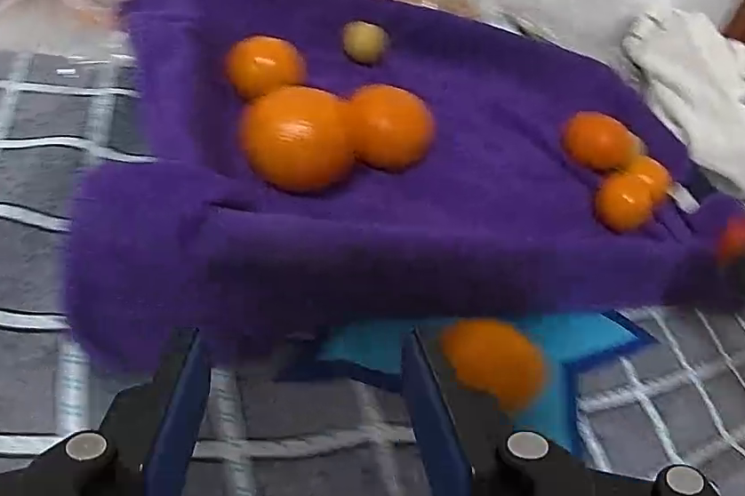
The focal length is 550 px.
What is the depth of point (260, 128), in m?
0.197
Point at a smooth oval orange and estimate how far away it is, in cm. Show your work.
Position in the image: (391, 125)
Edge pixels: (389, 85), (397, 170)
Span in pixels = √((397 - 389)² + (170 - 85)²) = 85 px
True span ≈ 3.8 cm
Distance = focal length × true span / span in pixels = 550 × 3.8 / 85 = 24.6 cm
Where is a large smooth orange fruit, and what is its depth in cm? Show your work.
Position in the image: (297, 141)
Edge pixels: (242, 149), (349, 131)
Span in pixels = √((349 - 242)² + (149 - 131)²) = 109 px
True span ≈ 4.0 cm
Distance = focal length × true span / span in pixels = 550 × 4.0 / 109 = 20.2 cm
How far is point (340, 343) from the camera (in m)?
0.171
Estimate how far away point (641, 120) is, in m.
0.345
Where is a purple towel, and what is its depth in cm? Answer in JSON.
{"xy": [519, 201], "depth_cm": 25.6}
